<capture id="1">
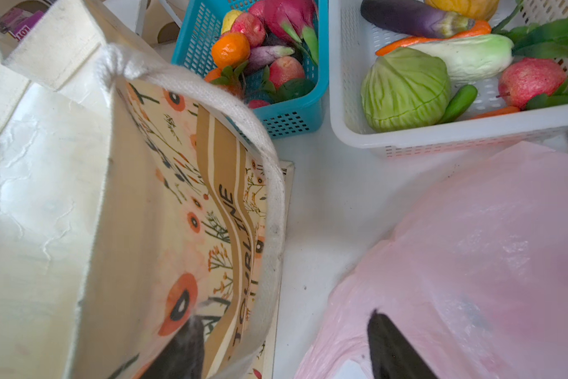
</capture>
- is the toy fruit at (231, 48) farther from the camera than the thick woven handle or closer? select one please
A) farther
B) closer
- A)
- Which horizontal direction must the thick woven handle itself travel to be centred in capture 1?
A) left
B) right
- B)
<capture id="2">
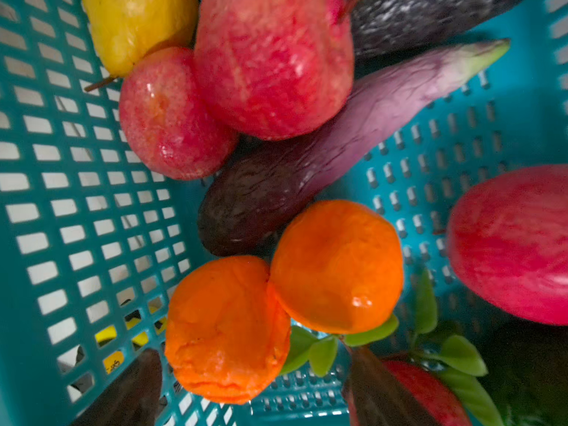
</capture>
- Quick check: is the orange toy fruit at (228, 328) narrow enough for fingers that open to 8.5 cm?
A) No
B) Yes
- B)
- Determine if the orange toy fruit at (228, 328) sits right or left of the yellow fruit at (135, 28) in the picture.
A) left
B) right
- B)
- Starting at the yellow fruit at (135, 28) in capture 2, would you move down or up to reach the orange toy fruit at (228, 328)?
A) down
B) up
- A)
